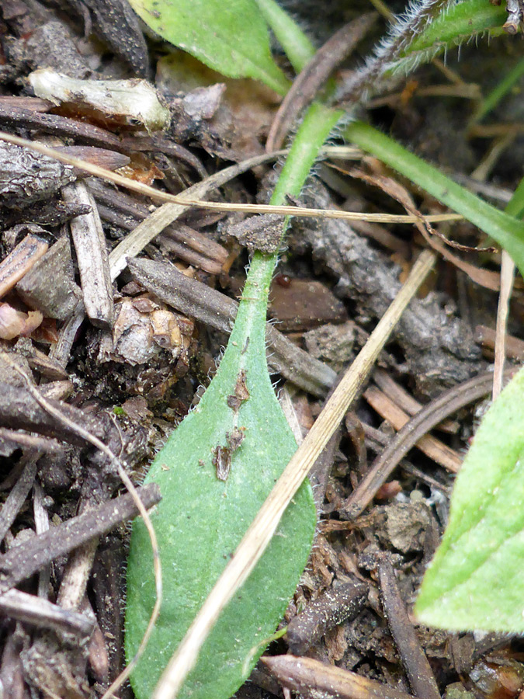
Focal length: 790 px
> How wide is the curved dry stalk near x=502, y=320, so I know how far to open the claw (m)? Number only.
0.001
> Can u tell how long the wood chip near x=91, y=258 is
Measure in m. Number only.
0.013
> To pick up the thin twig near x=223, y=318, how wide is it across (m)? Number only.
0.003
